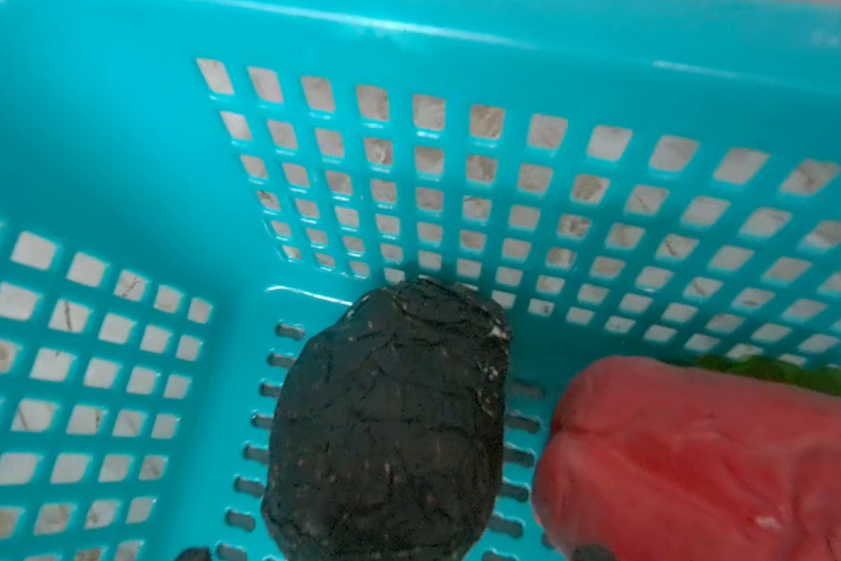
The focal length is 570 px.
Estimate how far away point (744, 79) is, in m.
0.08
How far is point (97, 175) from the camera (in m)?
0.13
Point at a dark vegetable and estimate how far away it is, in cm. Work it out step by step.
Pixel: (385, 443)
Edge pixels: (270, 429), (503, 443)
Size in the image = √((503 − 270)² + (443 − 429)²) = 233 px
True size ≈ 5.3 cm
Depth = focal length × true size ÷ size in the image = 570 × 5.3 ÷ 233 = 13.0 cm
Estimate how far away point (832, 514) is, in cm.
10.5
